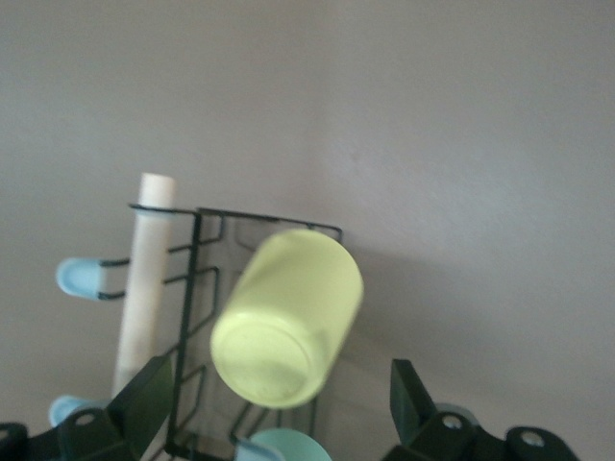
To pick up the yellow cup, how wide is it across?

58 mm.

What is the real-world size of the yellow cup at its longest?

97 mm.

